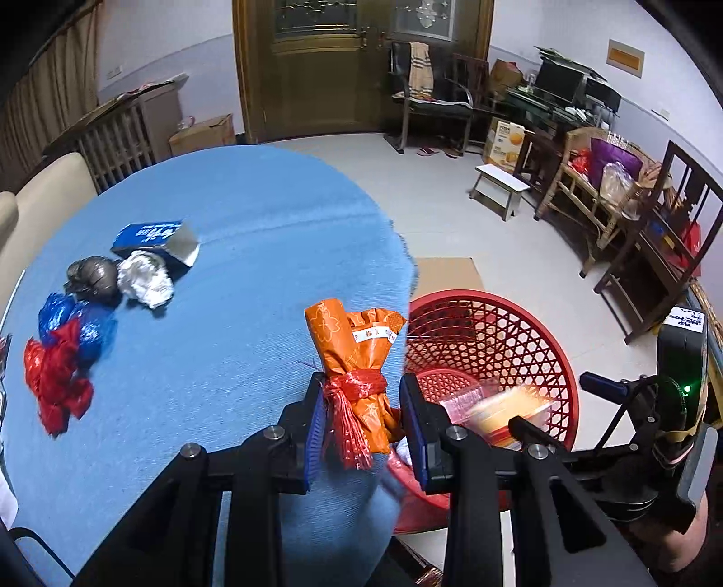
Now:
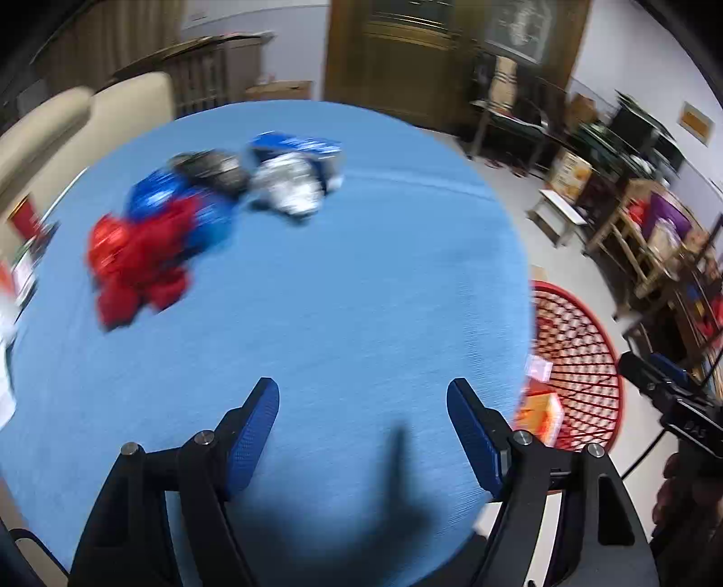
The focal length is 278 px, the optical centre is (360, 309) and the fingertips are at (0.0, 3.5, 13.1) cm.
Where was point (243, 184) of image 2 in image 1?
[114, 287]
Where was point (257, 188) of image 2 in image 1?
[125, 288]
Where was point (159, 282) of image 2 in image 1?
[70, 397]
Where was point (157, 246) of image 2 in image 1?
[58, 371]
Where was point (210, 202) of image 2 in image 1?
[90, 316]
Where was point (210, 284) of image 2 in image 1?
[107, 387]
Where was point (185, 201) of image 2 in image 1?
[70, 322]
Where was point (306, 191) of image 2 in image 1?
[156, 283]
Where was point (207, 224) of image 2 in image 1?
[90, 338]
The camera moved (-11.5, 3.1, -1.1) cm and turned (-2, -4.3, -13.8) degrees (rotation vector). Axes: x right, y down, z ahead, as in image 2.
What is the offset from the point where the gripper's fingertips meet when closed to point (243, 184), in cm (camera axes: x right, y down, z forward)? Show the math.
Match in image 1: (114, 287)
Lens distortion: too large to triangulate
Estimated depth: about 24.5 cm
Right of the camera: about -11.9 cm
Down from the camera: about -12.8 cm
From the fingertips = (right, down, depth) - fingertips = (-11.9, -12.8, 24.5) - (0.0, 3.5, 13.1) = (-11.9, -16.3, 11.4) cm
Would closing now pinch that exact spot? no
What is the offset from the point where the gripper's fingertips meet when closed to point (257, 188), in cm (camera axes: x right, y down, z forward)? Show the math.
Match in image 1: (125, 288)
Lens distortion: too large to triangulate
Estimated depth: about 22.8 cm
Right of the camera: about -9.6 cm
Down from the camera: about -11.2 cm
From the fingertips = (right, down, depth) - fingertips = (-9.6, -11.2, 22.8) - (0.0, 3.5, 13.1) = (-9.6, -14.7, 9.7) cm
Would closing now pinch that exact spot? no
